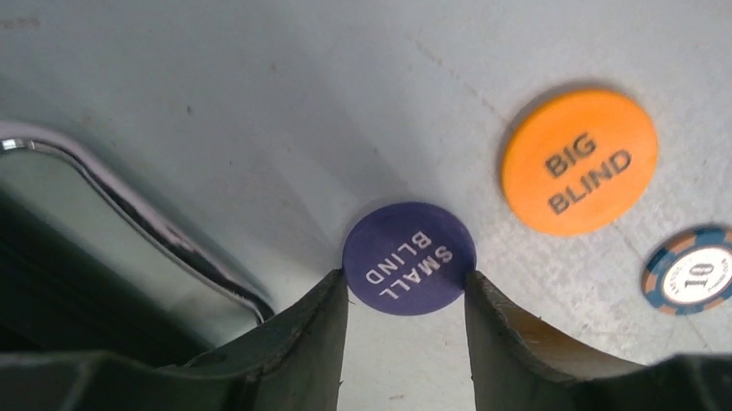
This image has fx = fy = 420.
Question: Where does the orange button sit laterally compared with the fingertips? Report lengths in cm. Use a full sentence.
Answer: I need to move sideways to line up with the orange button, and the move is 5.4 centimeters right.

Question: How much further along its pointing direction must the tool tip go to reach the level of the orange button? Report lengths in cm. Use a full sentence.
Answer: The forward distance from the fingertips along the tool axis to the orange button is 1.6 centimeters.

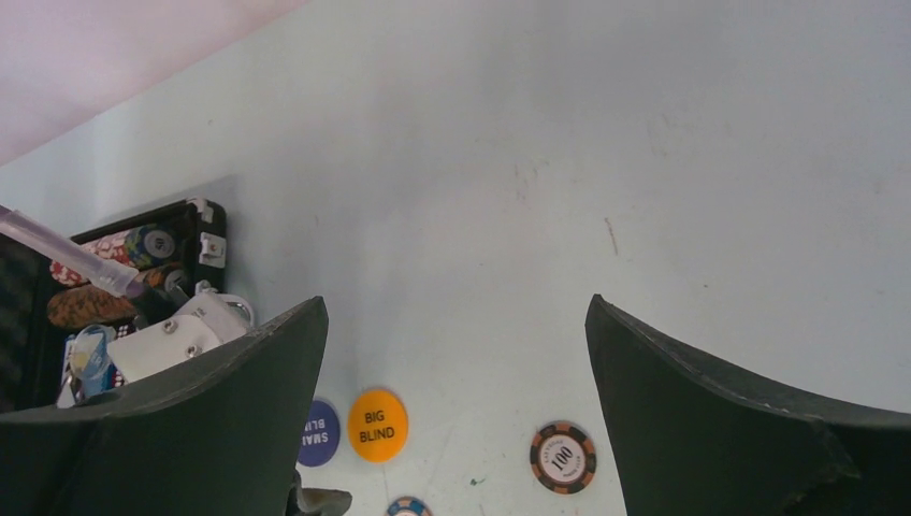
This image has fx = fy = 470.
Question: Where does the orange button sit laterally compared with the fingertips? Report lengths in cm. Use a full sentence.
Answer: I need to move sideways to line up with the orange button, and the move is 5.6 centimeters left.

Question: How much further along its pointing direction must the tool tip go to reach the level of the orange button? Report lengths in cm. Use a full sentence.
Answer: The forward distance from the fingertips along the tool axis to the orange button is 3.7 centimeters.

